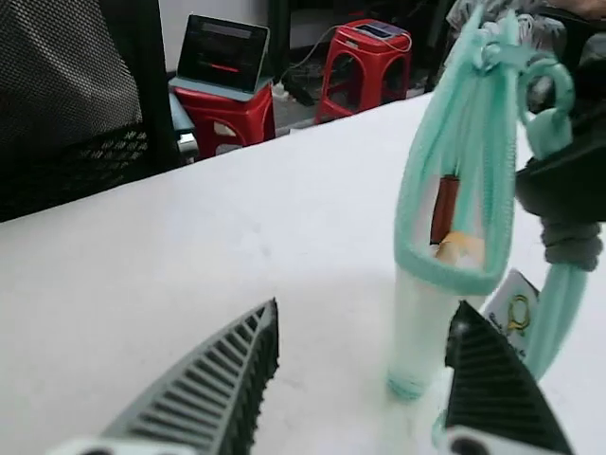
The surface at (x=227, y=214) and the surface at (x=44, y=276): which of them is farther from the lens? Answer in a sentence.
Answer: The surface at (x=227, y=214) is deeper.
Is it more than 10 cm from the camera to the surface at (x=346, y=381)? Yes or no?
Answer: yes
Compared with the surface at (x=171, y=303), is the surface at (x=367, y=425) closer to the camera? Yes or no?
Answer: yes
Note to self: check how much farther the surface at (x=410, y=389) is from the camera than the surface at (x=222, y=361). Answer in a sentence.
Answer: That's about 17.4 cm.
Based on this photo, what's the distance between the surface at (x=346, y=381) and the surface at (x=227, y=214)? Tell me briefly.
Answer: Close to 18.8 cm.
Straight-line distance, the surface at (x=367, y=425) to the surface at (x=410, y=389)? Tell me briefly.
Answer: Approximately 3.5 cm.
